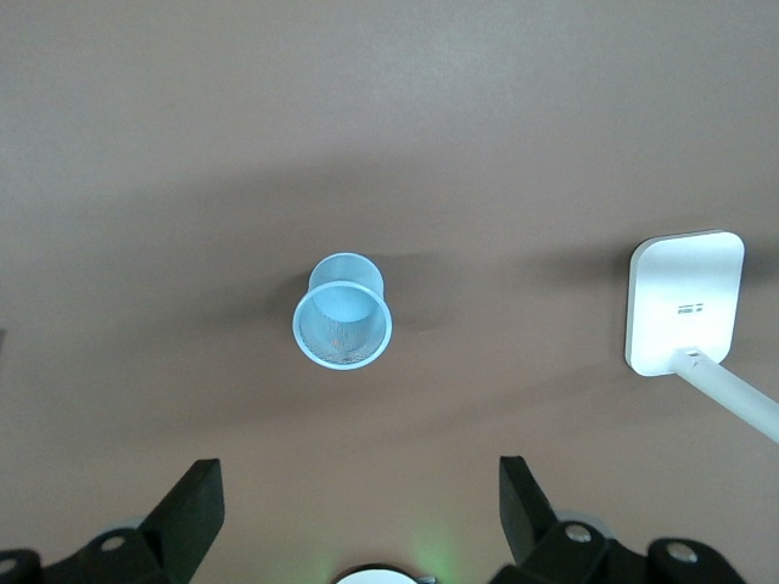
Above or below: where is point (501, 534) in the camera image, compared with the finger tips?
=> Below.
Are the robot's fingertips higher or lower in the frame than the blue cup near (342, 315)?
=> Lower.
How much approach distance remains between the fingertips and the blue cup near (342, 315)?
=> 36.4 centimeters.
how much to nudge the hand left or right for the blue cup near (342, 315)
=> Left by 4.1 centimeters.
